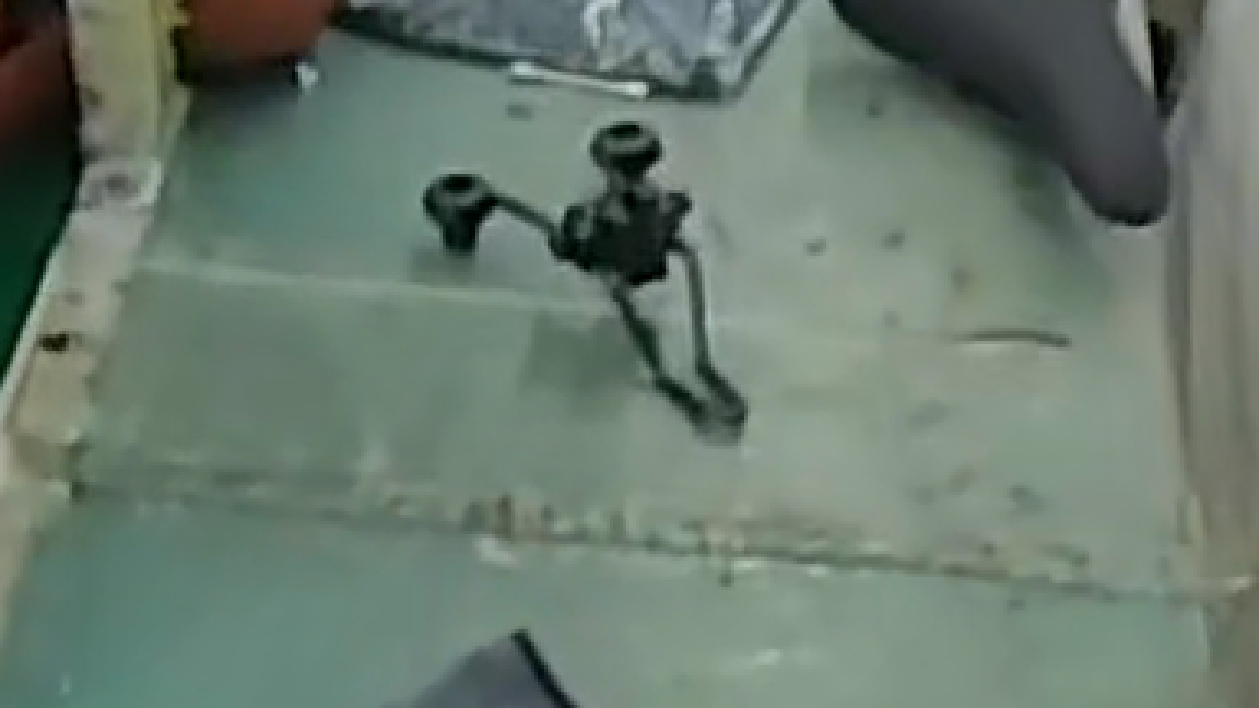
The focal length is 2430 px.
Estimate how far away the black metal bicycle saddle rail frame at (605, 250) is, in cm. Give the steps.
Edge pixels: (613, 122), (708, 433)
Physical span ≈ 15.2 cm
Span in pixels = √((708 - 613)² + (433 - 122)²) = 325 px
Depth = focal length × physical span / span in pixels = 2430 × 15.2 / 325 = 113.6 cm
